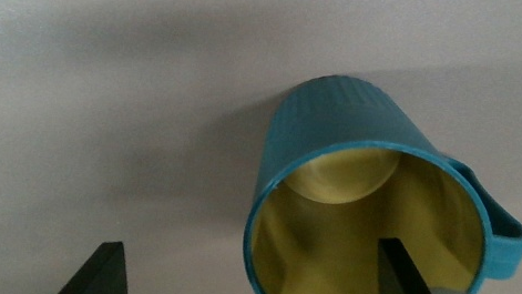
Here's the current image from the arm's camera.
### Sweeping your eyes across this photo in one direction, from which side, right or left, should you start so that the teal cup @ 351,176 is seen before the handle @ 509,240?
left

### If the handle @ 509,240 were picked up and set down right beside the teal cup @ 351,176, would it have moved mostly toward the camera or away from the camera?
away from the camera

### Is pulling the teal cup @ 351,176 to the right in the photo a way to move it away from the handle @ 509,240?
no

